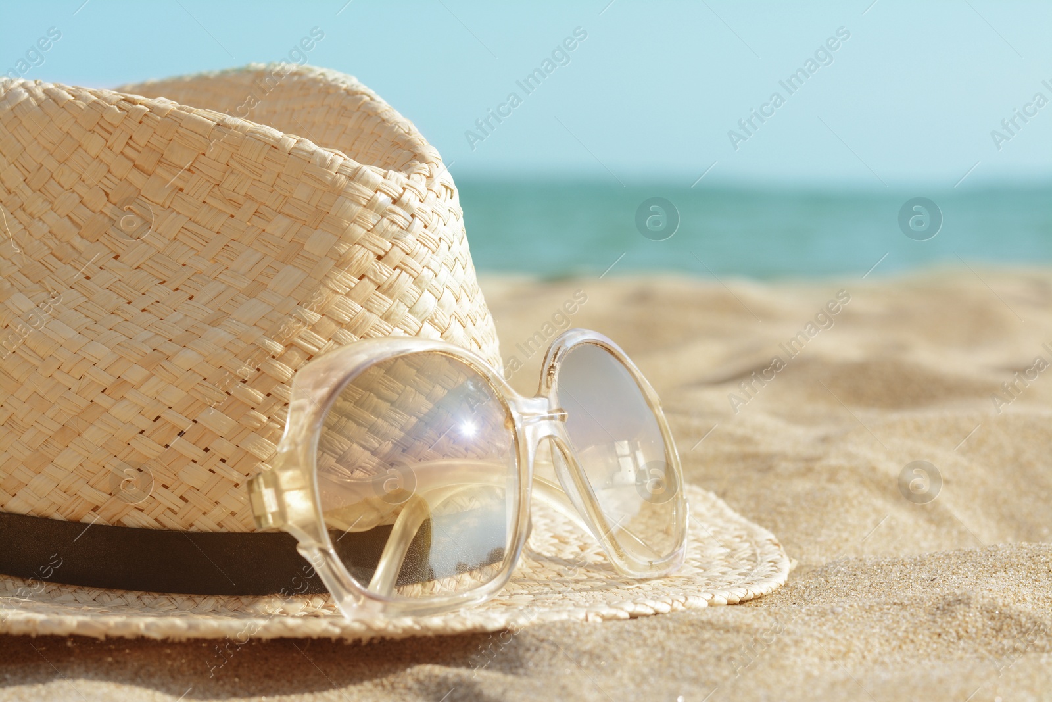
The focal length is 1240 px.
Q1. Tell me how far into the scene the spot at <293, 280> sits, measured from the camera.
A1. Around 32.0 centimeters.

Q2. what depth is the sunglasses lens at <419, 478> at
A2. Around 31.8 centimeters.

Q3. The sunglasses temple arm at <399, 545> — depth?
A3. Around 31.3 centimeters.

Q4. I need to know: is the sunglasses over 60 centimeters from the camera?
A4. No.

